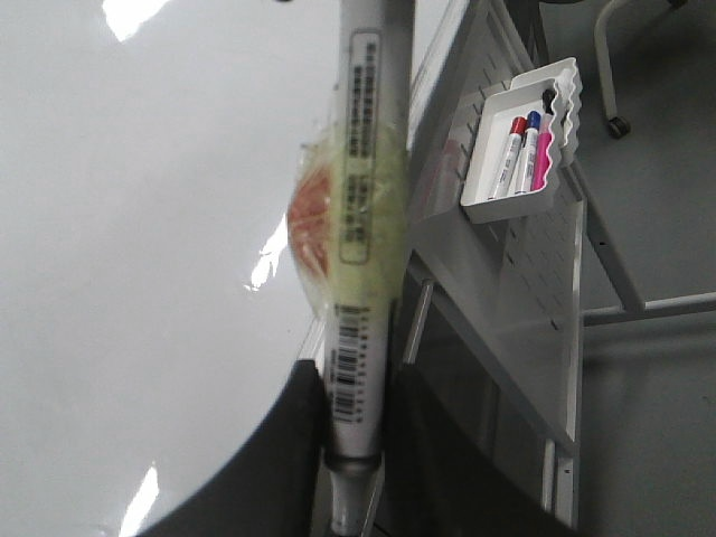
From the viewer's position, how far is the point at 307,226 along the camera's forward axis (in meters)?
0.116

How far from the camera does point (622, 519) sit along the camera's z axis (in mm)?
938

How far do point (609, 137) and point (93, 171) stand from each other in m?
1.631

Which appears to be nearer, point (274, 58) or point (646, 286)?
point (274, 58)

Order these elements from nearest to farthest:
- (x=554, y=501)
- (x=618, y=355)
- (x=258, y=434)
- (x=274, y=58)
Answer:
1. (x=258, y=434)
2. (x=274, y=58)
3. (x=554, y=501)
4. (x=618, y=355)

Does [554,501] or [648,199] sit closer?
[554,501]

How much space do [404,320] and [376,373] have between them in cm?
32.8

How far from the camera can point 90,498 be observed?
21.9 cm

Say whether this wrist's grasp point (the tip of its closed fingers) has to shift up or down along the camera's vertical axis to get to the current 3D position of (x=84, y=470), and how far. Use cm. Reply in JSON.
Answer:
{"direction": "down", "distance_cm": 5.7}

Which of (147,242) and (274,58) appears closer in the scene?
(147,242)

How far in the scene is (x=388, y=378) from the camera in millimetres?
110

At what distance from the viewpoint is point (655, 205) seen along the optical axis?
1.385 metres

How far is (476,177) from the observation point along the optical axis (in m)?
0.583

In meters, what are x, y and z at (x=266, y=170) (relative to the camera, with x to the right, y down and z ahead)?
(-0.057, -0.047, 0.343)

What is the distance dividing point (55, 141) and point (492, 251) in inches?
17.23

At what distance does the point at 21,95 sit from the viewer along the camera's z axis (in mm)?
304

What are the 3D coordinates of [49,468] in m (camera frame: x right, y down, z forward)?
(-0.122, 0.088, 0.220)

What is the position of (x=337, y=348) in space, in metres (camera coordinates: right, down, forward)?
(-0.004, 0.020, 0.108)

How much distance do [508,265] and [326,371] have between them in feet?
1.813

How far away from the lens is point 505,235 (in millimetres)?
650

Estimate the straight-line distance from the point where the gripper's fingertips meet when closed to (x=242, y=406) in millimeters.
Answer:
160

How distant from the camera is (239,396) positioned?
0.263m

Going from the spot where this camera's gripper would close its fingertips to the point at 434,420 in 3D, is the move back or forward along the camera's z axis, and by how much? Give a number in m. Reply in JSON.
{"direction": "back", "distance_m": 0.027}

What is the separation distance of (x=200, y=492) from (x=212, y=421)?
0.197 metres

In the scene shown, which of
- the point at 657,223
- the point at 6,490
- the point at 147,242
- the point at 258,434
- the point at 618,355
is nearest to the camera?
the point at 258,434

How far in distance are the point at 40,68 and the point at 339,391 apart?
0.996ft

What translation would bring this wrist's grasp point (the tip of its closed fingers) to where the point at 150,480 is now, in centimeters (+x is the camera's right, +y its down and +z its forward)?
(-8.6, 6.4, 11.4)
